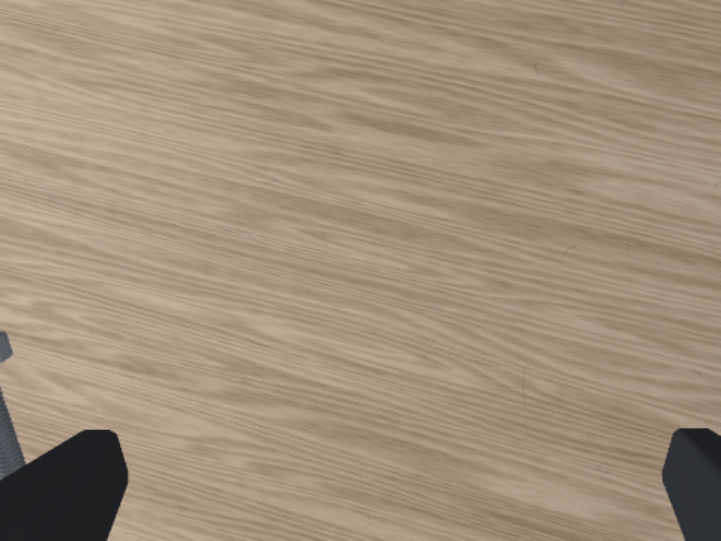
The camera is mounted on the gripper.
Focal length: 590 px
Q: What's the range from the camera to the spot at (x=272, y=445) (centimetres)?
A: 27.0 cm.
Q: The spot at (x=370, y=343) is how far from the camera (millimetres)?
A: 246 mm.
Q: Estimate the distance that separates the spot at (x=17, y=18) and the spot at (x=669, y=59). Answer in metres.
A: 0.245 m.
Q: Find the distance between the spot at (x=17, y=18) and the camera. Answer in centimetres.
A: 24.1 cm.
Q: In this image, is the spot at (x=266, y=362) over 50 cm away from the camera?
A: No.
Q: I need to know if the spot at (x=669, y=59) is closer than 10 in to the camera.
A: Yes.
